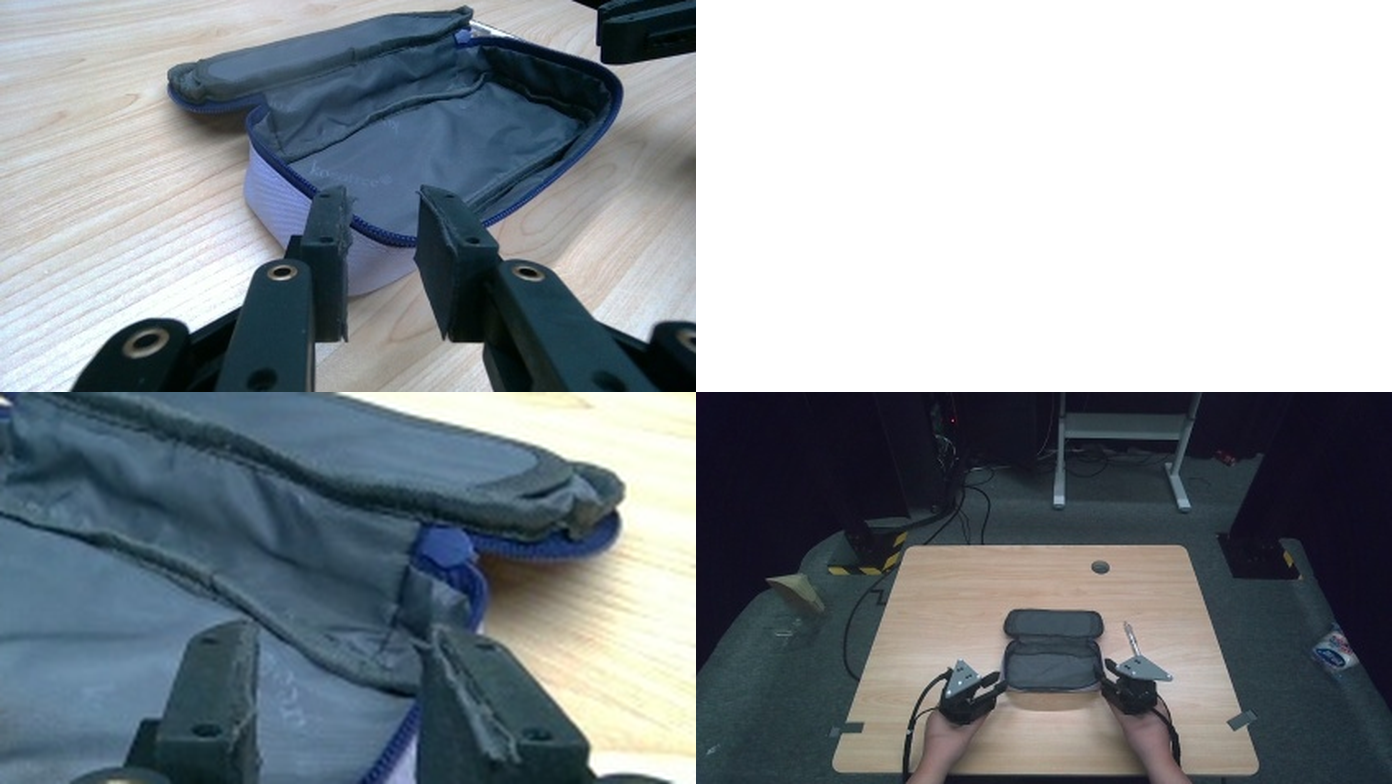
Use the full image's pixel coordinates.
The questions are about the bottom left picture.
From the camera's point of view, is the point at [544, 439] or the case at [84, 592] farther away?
the point at [544, 439]
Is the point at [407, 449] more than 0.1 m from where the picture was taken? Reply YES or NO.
YES
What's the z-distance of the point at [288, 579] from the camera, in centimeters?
20.8 cm
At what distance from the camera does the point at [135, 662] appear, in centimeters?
18.8 cm
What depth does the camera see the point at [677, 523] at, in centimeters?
25.9 cm
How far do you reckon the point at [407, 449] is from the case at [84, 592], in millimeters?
107 mm
